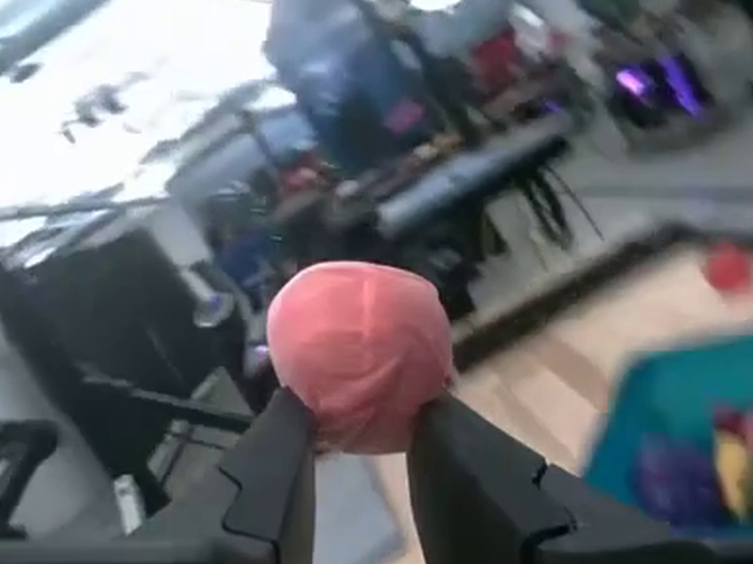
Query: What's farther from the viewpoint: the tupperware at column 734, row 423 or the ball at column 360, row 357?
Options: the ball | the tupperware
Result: the tupperware
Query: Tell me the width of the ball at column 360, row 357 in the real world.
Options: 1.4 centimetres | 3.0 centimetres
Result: 3.0 centimetres
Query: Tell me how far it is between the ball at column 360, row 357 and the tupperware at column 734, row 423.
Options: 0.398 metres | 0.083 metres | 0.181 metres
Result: 0.398 metres
